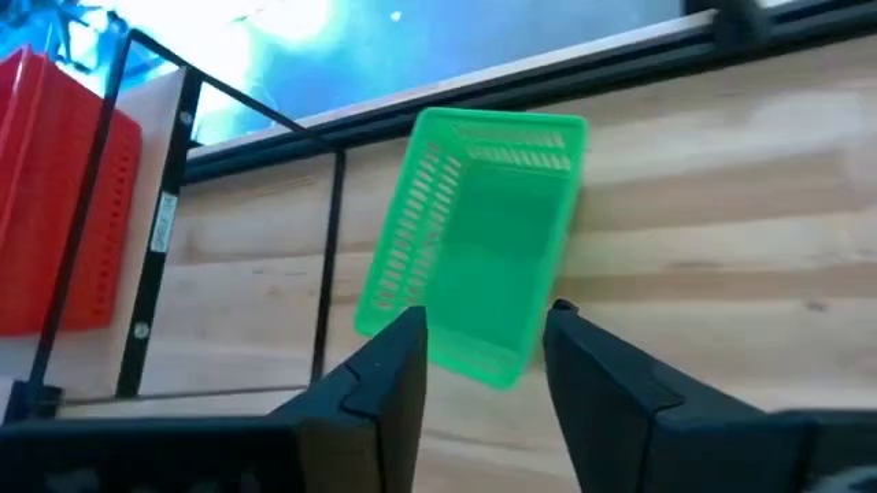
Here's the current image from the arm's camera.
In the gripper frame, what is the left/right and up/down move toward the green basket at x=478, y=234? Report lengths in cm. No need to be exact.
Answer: 1 cm to the right; 5 cm down
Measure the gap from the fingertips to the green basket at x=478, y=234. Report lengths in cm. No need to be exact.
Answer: around 21 cm
